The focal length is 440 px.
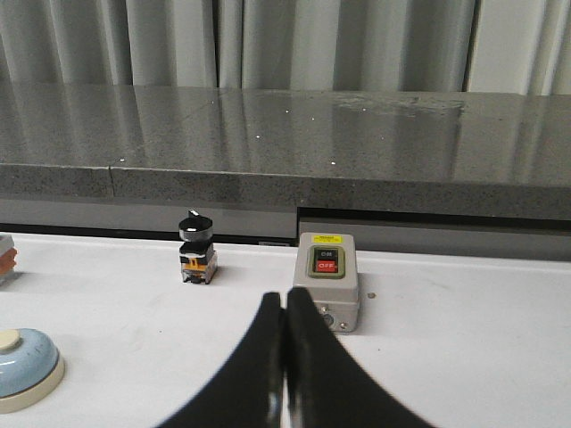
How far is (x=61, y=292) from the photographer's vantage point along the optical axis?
455 millimetres

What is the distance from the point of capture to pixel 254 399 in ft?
0.221

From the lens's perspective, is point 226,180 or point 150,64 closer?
point 226,180

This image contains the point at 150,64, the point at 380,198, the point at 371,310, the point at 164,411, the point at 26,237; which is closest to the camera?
the point at 164,411

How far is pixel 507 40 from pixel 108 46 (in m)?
0.889

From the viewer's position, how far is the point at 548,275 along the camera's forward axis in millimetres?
486

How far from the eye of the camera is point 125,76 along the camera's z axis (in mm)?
1036

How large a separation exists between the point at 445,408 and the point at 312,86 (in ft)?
2.855

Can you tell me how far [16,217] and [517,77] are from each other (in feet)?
3.331

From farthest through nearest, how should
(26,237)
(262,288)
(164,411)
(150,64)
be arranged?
(150,64) > (26,237) > (262,288) > (164,411)

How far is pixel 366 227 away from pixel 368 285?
8.5 centimetres

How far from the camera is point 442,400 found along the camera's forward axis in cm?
33.0

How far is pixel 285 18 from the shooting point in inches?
39.82

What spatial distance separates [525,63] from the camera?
0.977 metres

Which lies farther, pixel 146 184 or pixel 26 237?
pixel 26 237

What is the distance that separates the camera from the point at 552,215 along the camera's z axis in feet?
1.577

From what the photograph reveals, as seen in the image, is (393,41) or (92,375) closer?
(92,375)

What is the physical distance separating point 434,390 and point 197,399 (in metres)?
0.321

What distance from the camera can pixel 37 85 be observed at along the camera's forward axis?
1.033 meters

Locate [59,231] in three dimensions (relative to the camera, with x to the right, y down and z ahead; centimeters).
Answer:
(-28.8, 3.6, 57.2)

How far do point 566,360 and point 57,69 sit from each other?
1.116m

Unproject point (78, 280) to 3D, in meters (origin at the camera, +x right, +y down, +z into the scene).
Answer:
(-0.219, 0.082, 0.474)

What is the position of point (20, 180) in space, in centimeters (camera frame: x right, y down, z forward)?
(-31.8, -2.8, 53.9)
